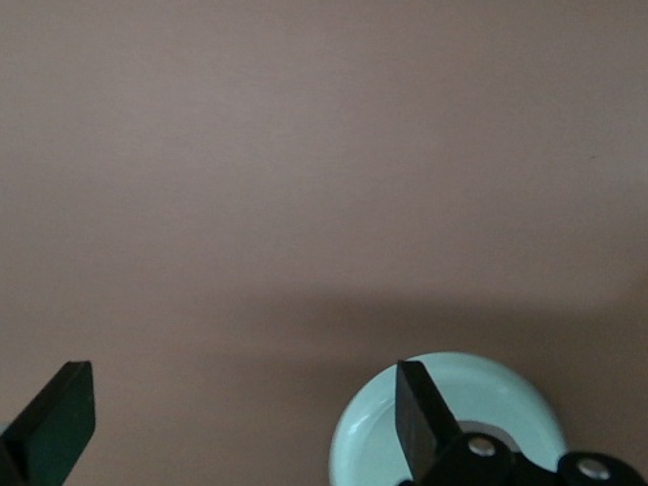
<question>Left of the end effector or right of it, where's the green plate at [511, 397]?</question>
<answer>Confirmed: right.</answer>
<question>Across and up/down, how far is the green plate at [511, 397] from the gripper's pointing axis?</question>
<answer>The gripper should go 0.18 metres to the right and 0.12 metres down.</answer>
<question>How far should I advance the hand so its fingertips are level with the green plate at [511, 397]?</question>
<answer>Close to 0.20 metres.</answer>
